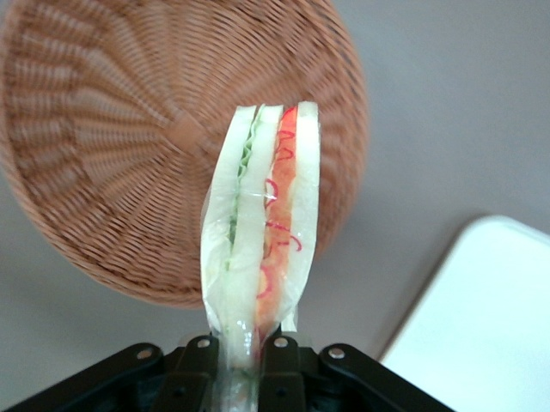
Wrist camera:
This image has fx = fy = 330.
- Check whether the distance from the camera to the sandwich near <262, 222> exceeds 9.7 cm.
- Yes.
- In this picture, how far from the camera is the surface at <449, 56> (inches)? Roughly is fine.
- ~11 in.
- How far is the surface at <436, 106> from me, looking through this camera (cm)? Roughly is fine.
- ~29 cm.
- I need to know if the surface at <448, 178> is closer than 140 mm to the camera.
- No.
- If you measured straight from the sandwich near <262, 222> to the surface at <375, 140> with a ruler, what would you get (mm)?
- ~191 mm.
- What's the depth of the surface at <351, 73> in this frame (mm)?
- ~231 mm.
